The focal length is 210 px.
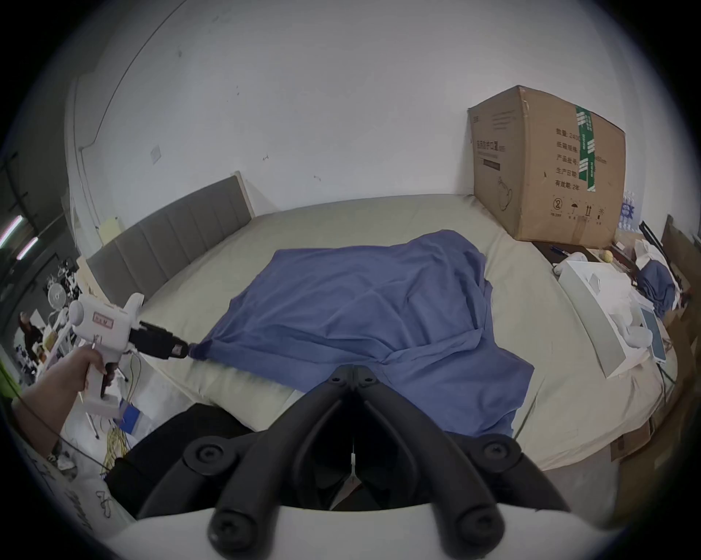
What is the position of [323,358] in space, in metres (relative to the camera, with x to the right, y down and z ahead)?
(-0.044, 0.127, 0.323)

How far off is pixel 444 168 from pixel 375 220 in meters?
0.588

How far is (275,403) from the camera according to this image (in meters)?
0.272

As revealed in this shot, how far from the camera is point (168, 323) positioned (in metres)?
0.491

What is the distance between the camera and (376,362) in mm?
297

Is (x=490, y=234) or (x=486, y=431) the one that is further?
(x=490, y=234)

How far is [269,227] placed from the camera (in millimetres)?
1065

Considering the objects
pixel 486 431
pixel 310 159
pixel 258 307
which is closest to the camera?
pixel 486 431

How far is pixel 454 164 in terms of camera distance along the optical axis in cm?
94.3

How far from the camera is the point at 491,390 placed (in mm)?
211

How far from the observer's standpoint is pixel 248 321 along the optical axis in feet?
1.398

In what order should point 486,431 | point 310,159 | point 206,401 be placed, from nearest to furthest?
point 486,431 → point 206,401 → point 310,159

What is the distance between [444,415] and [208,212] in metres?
1.413

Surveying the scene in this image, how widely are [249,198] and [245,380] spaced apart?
145.4 centimetres

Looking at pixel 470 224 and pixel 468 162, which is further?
pixel 468 162

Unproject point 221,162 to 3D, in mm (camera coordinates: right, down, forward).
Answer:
(-996, -913, 1230)

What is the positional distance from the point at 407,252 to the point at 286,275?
13.44 inches

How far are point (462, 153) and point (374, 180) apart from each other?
540 mm

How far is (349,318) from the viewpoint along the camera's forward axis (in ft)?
1.189

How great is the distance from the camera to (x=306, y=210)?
3.920ft

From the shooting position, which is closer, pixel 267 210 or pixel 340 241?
pixel 340 241

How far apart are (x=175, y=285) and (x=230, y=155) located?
1.056 meters

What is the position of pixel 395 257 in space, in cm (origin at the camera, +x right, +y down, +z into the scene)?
(12.0, -6.0, 53.8)
